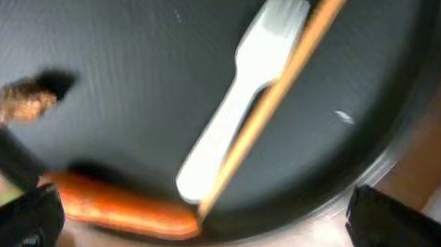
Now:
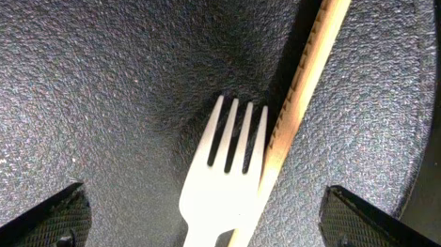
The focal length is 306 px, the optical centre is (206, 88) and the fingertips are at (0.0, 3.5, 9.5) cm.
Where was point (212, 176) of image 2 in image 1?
[267, 36]
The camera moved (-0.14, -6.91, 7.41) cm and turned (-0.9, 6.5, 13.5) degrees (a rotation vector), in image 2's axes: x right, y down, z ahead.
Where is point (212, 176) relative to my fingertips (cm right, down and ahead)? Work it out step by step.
In image 1: (267, 36)
Lens distortion: small
Without the rotation = (267, 36) rotated by (0.9, -6.5, -13.5) degrees = (218, 23)
Parallax in y = 23 - 176 = -153 px
Pixels from centre = 23 - 88 = -65 px
Depth = (focal length × move down - pixels from centre × move ahead) / parallax = (306 × (-6.91) - (-65) × 7.41) / (-153) = (-2114.46 - (-481.65)) / (-153) = -1632.81 / (-153) = 10.7 cm
Right of the camera = (x - centre x) × depth / focal length = (212 - 206) × 10.7 / 306 = 0.2 cm
Down from the camera = (y - centre y) × depth / focal length = (176 - 88) × 10.7 / 306 = 3.1 cm
Offset = (right, down, depth) - fingertips = (0.2, 3.1, 10.7) - (0.0, 3.5, 9.5) = (0.2, -0.4, 1.2) cm
Would the fingertips close on that exact spot? maybe
